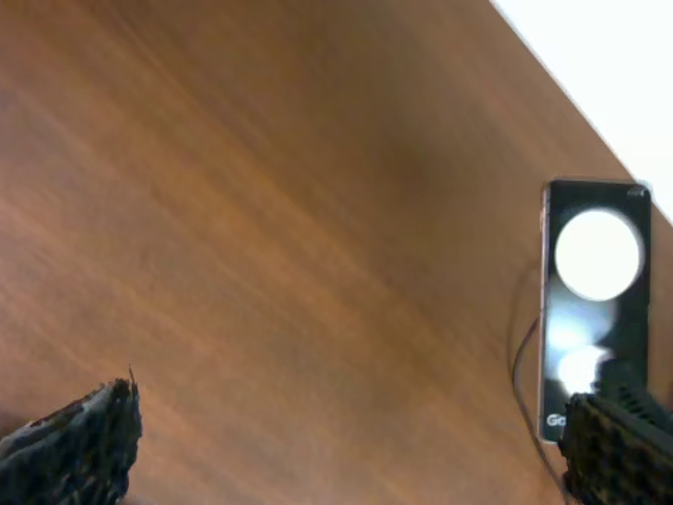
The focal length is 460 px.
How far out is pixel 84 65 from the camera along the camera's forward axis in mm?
412

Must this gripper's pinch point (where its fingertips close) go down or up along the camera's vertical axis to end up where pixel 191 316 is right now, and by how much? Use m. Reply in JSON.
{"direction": "down", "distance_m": 0.023}

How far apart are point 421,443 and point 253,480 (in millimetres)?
181

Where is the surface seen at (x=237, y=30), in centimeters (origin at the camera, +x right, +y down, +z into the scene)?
(-10.1, -22.8, 47.1)

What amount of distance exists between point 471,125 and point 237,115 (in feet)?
0.968

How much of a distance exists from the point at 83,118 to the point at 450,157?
1.277ft

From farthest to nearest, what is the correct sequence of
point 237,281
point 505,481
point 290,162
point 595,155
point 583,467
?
point 595,155 → point 505,481 → point 290,162 → point 237,281 → point 583,467

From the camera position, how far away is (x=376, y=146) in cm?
51.6

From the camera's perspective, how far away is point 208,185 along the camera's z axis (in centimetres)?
43.8

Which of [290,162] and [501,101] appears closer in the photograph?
[290,162]

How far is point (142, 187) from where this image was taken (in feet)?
1.366

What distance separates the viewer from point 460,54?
58.2cm

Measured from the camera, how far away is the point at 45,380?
0.370 meters

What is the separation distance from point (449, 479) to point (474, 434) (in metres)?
0.057

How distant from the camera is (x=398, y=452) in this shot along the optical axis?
475 mm

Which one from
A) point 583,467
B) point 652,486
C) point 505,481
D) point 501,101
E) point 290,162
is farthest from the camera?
point 501,101

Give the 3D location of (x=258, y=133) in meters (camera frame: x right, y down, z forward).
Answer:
(-0.078, -0.120, 0.464)

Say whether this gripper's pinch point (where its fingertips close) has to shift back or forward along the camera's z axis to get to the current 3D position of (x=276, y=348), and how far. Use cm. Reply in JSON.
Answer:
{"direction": "forward", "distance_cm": 34.7}

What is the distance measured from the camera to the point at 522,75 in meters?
0.620

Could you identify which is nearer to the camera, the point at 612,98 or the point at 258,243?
the point at 258,243

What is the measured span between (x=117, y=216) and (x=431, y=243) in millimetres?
325

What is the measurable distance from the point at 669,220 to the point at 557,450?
0.430 m

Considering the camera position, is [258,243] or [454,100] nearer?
[258,243]

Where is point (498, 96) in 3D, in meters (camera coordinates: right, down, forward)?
(0.217, -0.210, 0.598)

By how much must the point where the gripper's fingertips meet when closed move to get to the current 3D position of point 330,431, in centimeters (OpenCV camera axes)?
(-1.0, 14.3, 35.6)

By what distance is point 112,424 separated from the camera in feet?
0.285

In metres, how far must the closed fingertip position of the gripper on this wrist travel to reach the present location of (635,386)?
0.257
